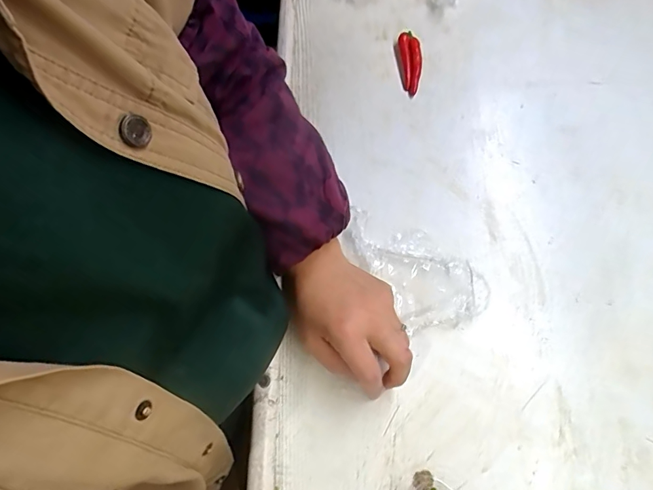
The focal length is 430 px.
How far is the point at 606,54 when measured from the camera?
47.6cm

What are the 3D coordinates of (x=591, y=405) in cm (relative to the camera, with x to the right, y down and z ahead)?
(22.5, 13.6, 34.9)

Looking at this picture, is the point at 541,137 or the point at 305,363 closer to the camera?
the point at 305,363

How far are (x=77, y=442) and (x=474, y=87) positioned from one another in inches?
18.68

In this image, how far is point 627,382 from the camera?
353mm

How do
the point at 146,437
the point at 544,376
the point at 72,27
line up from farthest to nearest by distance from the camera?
the point at 544,376 → the point at 146,437 → the point at 72,27

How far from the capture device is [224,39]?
1.039 ft

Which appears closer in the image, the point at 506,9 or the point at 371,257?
the point at 371,257

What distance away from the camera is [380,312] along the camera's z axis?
337 mm

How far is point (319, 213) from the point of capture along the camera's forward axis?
347 millimetres

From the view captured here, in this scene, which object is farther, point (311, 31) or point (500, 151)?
point (311, 31)

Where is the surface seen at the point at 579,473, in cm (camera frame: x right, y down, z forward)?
(20.3, 18.4, 33.2)

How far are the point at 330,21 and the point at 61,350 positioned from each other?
483mm

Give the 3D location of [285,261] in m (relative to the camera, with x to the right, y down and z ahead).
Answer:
(-0.032, 0.013, 0.347)

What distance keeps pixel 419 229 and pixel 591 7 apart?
1.210ft

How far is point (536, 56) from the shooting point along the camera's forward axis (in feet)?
1.598

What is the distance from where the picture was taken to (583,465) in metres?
0.334

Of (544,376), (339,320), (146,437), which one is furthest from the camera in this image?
(544,376)

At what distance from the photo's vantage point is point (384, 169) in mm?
439

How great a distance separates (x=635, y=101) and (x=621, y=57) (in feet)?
0.218

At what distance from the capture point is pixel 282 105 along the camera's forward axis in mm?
353

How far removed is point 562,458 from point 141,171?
369 mm

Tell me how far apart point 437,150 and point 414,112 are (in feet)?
0.185
